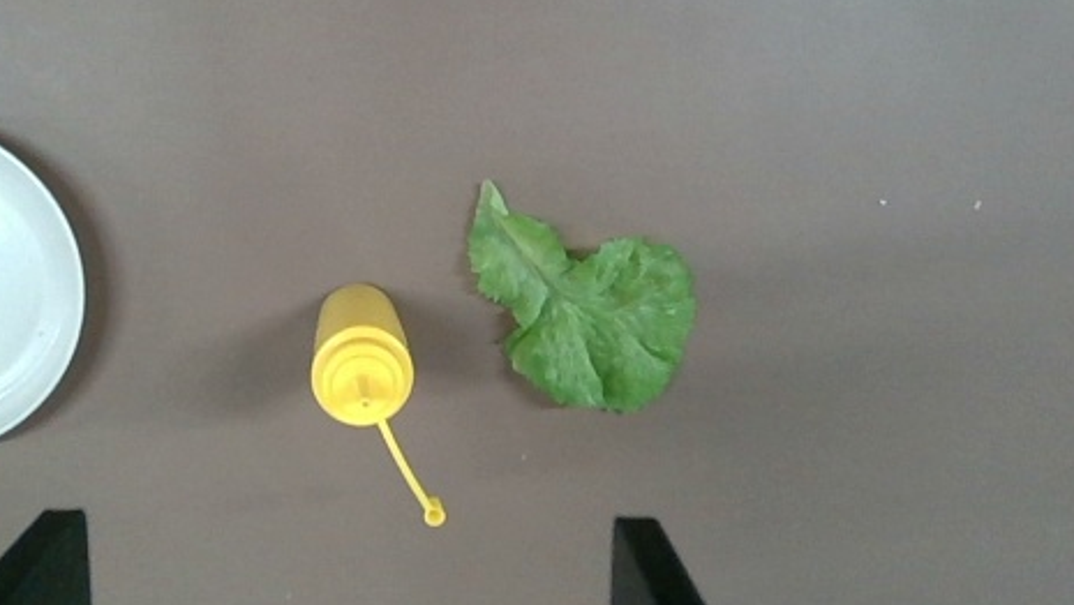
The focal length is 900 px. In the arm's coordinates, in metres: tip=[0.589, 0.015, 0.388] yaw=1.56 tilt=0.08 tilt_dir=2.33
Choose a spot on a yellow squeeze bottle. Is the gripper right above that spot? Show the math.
Yellow squeeze bottle: at (363, 356)
Where the gripper would land: (355, 272)
Error right in the picture ≈ 0.003 m
Error up in the picture ≈ -0.020 m
Picture right, in the arm's axes = (cos(yaw), sin(yaw)) = (cos(1.56), sin(1.56)) = (0.011, 1.000)
Picture up, in the arm's axes = (-sin(yaw), cos(yaw)) = (-1.000, 0.011)
Move = error right · picture right + error up · picture up = 0.003 · (0.011, 1.000) + (-0.020) · (-1.000, 0.011) = (0.020, 0.003) m
Goal = tip + move = (0.589, 0.015) + (0.020, 0.003) = (0.609, 0.018) m
Distance to move = √(0.020² + 0.003²) = 0.02022 m
Lined up (within 0.02 m)? 0.02022 ≥ 0.02, so no
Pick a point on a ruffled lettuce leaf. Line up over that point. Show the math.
Ruffled lettuce leaf: at (590, 310)
Where the gripper would land: (355, 272)
Error right in the picture ≈ 0.144 m
Error up in the picture ≈ -0.025 m
Picture right, in the arm's axes = (cos(yaw), sin(yaw)) = (cos(1.56), sin(1.56)) = (0.011, 1.000)
Picture up, in the arm's axes = (-sin(yaw), cos(yaw)) = (-1.000, 0.011)
Move = error right · picture right + error up · picture up = 0.144 · (0.011, 1.000) + (-0.025) · (-1.000, 0.011) = (0.027, 0.144) m
Goal = tip + move = (0.589, 0.015) + (0.027, 0.144) = (0.616, 0.159) m
Distance to move = √(0.027² + 0.144²) = 0.147 m
Lined up already (within 0.02 m)? 0.147 ≥ 0.02, so no
